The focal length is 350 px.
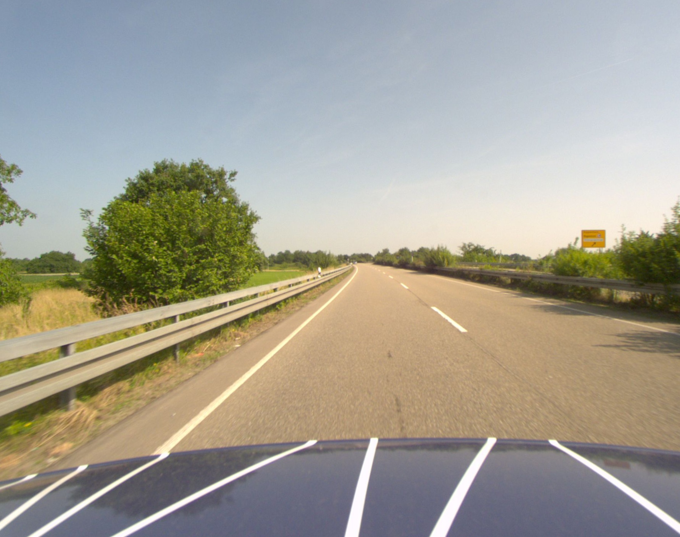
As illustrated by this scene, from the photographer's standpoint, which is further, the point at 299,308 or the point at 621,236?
the point at 299,308

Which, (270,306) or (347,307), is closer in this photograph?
(270,306)

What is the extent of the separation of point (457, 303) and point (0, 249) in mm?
27858

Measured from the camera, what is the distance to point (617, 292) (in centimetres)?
932

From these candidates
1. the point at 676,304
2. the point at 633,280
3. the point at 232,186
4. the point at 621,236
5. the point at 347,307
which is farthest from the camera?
the point at 232,186

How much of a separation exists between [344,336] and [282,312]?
448 cm

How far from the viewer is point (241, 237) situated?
42.1ft

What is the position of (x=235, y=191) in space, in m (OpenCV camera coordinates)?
(-12.92, -9.65, 45.34)

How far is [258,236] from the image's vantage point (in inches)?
1920

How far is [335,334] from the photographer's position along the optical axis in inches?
321

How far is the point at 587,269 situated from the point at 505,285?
6.81 m

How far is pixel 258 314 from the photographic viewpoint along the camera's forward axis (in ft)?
29.7

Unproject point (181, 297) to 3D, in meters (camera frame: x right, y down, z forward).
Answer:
(-4.07, 0.75, 9.58)

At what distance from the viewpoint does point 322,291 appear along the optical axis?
20748mm

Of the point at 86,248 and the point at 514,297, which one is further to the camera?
the point at 514,297

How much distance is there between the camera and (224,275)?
12061mm

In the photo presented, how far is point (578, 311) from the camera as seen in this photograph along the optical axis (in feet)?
30.7

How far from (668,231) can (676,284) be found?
1.38 meters

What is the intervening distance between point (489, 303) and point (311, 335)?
715cm

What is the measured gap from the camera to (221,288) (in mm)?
10652

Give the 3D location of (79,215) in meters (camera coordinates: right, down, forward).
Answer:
(-7.28, -1.50, 10.67)

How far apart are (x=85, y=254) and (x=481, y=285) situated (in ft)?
63.7

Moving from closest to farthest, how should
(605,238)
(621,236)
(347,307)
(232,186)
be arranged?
(621,236), (347,307), (605,238), (232,186)
